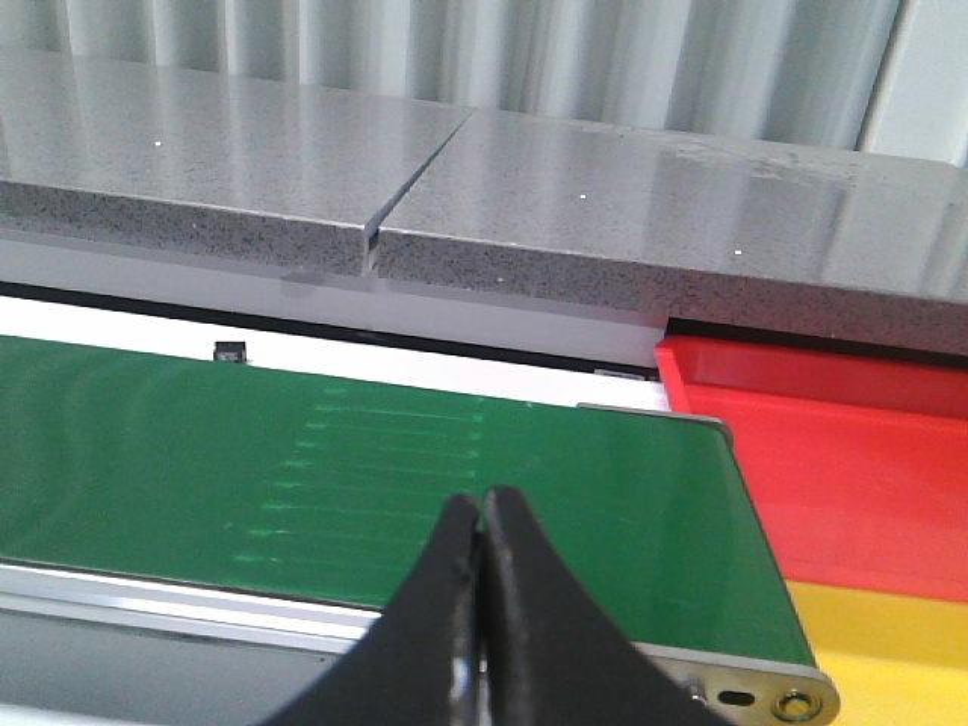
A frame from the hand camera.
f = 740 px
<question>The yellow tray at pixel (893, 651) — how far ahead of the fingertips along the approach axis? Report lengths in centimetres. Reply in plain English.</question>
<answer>Along the gripper's pointing direction, the yellow tray at pixel (893, 651) lies ahead of the fingertips by 17.0 centimetres.</answer>
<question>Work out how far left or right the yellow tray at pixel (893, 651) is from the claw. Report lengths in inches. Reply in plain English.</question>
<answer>Measured left/right from the fingertips, the yellow tray at pixel (893, 651) sits 7.1 inches to the right.</answer>
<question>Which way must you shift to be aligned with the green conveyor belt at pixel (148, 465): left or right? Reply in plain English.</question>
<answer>To reach the green conveyor belt at pixel (148, 465), the hand has to go left.</answer>
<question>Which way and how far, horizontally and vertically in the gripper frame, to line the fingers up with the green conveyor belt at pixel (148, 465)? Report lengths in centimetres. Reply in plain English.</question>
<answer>Aligning the claw with the green conveyor belt at pixel (148, 465) in the gripper frame takes 13.9 centimetres to the left and 8.2 centimetres down.</answer>
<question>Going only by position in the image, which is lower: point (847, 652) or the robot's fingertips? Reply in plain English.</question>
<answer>In the image, point (847, 652) appears lower than the robot's fingertips.</answer>
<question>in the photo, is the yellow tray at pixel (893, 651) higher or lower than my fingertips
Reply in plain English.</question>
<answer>The yellow tray at pixel (893, 651) is lower in the photo.</answer>
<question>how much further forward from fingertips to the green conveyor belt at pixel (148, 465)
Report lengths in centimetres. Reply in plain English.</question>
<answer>Counting only the direction the gripper points, the green conveyor belt at pixel (148, 465) is ahead of the jaw tips by 17.0 centimetres.</answer>
